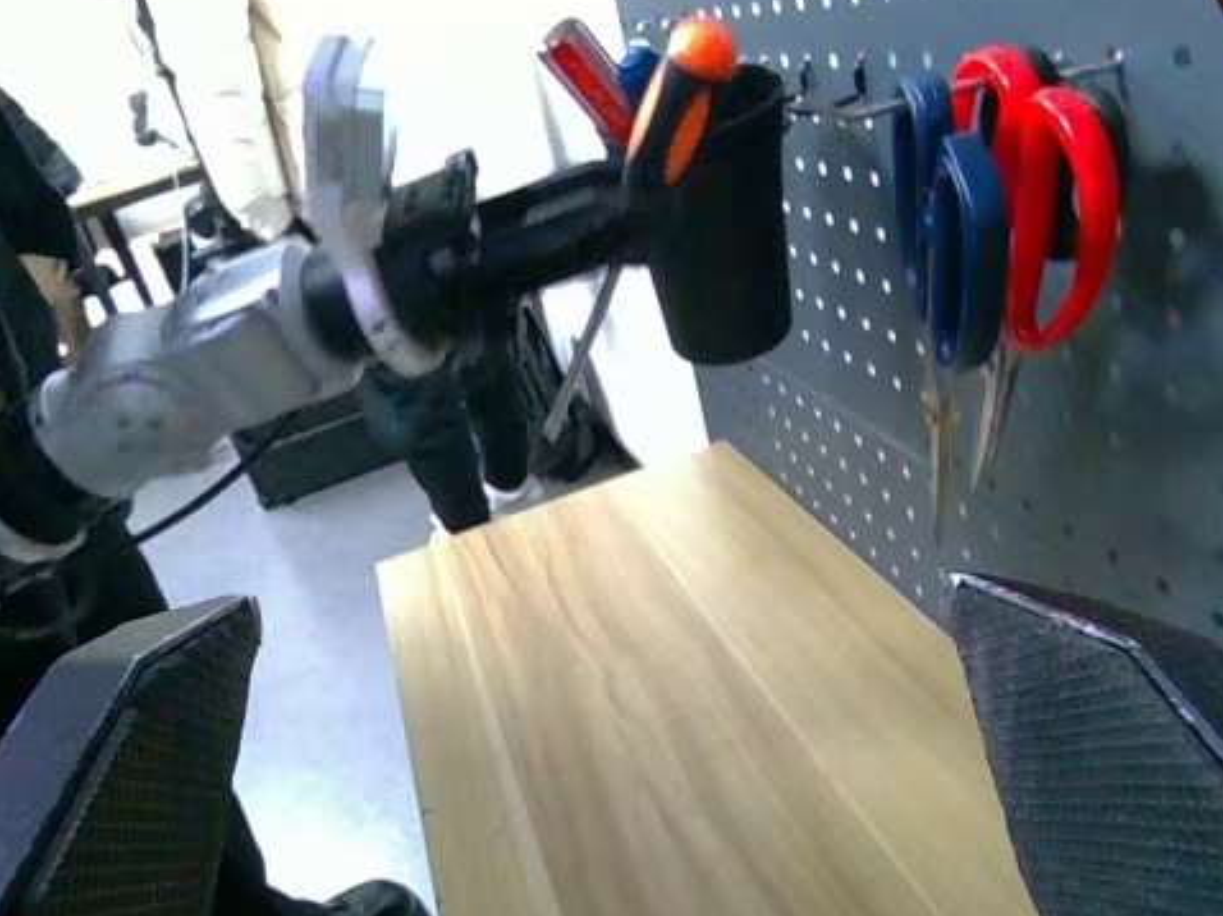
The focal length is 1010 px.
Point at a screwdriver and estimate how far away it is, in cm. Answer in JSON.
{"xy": [699, 57], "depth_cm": 36.2}
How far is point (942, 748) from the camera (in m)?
0.454
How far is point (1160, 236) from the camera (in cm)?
28.5
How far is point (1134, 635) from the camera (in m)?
0.076
